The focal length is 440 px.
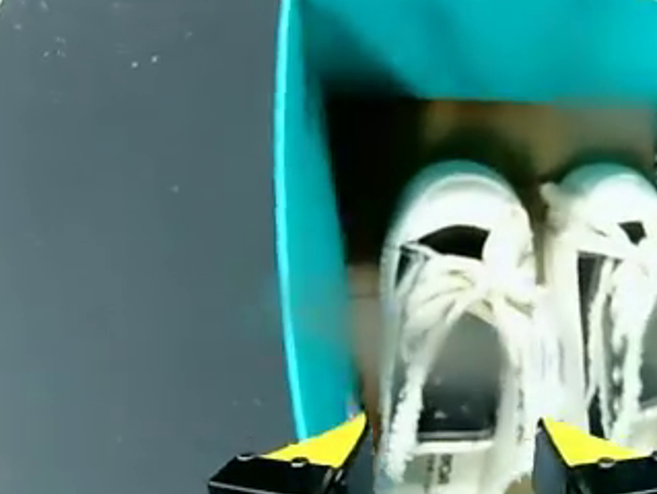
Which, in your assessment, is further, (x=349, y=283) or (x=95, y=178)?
(x=95, y=178)

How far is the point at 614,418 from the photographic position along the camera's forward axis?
0.19 meters

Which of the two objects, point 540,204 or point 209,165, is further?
point 209,165

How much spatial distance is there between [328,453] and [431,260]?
0.14 m

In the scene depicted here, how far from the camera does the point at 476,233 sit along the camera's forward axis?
0.757ft

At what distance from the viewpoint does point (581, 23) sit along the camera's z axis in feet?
0.56

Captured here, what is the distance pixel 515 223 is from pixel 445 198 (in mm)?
42

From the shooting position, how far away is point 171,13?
32.0 centimetres

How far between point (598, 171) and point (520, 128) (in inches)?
2.66

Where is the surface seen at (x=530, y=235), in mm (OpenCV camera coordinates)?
(113, -7, 227)

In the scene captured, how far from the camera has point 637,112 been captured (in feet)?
0.89

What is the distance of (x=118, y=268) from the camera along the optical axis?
12.31 inches

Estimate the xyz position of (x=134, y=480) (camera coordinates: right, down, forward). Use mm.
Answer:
(-179, 187, 307)

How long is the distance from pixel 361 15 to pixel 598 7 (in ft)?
0.37

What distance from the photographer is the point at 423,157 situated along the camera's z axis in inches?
11.50

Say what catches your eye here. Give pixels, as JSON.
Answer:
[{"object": "teal shoebox", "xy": [314, 192]}]

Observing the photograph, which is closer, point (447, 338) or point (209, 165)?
point (447, 338)

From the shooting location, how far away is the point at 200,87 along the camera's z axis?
1.030 feet
